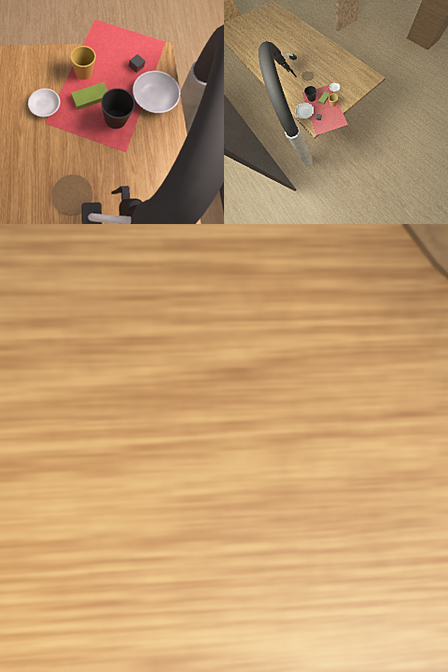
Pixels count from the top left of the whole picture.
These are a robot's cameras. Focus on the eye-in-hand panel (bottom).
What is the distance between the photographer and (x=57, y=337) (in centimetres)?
15.0

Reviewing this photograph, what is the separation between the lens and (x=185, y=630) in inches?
6.20

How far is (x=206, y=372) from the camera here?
15.2cm

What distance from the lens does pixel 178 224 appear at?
0.486ft

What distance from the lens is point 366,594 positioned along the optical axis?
0.158 metres

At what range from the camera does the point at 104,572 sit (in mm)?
155

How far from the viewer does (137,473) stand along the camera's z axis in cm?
15.3

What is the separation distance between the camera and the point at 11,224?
14.7cm

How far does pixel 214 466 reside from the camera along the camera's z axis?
6.06 inches
